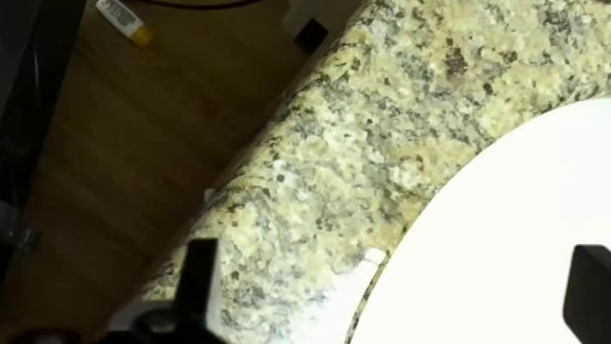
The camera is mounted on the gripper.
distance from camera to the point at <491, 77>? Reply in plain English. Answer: 38.5 cm from the camera.
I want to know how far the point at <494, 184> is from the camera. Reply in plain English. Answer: It's 37.6 cm away.
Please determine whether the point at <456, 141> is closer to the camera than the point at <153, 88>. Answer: Yes
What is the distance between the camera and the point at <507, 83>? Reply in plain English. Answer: Its depth is about 38.8 cm.
